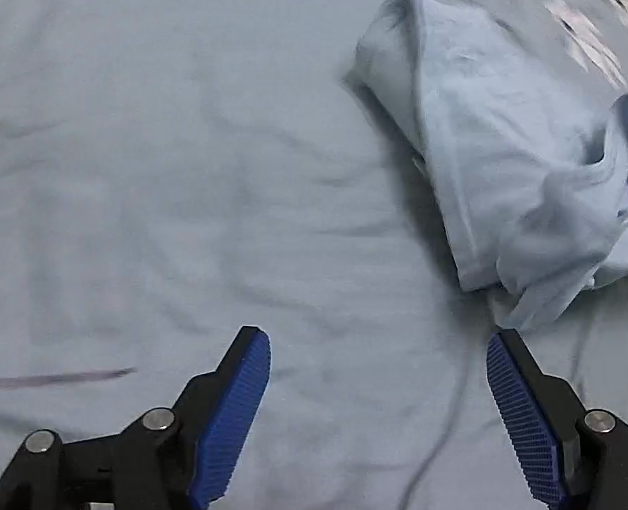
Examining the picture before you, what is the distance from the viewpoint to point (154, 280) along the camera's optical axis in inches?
8.95

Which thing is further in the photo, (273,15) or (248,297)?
(273,15)

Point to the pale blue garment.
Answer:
[515,161]

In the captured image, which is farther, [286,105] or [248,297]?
[286,105]

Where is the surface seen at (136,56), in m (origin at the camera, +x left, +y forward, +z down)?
(0.132, 0.270, -0.138)

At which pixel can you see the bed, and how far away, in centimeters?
(100, 147), 23.9 centimeters

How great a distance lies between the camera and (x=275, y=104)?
0.915 ft

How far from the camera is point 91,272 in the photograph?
0.723 ft

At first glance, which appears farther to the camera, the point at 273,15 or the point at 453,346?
the point at 273,15

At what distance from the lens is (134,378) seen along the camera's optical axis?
0.679 feet

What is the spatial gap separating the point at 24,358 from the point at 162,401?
0.08m

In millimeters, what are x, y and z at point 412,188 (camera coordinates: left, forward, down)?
(-65, 282, -44)

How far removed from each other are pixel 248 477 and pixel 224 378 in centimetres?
13.4

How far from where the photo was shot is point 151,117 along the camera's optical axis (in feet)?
0.84

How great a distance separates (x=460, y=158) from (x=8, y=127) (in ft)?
0.99

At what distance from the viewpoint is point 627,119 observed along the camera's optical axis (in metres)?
0.25

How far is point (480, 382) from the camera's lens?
24.5 centimetres

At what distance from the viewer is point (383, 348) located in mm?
241

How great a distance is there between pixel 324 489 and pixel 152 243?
0.16m
